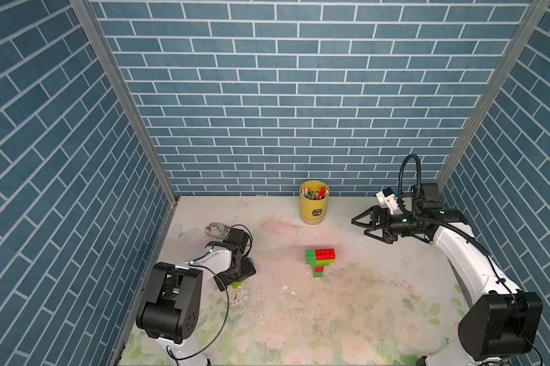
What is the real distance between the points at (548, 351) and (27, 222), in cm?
128.1
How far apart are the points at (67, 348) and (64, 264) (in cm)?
20.7
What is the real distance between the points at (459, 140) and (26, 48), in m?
1.285
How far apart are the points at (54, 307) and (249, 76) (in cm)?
81.9
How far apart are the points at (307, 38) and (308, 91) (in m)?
0.156
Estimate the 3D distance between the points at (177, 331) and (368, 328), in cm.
61.0
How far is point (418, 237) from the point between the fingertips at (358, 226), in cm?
17.6
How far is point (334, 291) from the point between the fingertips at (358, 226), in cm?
27.4
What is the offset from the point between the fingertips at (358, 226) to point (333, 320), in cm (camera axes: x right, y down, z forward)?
-6.3, 30.7, 7.6
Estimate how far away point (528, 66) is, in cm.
77.0
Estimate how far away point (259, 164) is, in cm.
113.4
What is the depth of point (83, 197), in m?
0.730
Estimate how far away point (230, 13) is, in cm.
73.9
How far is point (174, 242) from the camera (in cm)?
109.2
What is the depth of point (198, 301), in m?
0.524
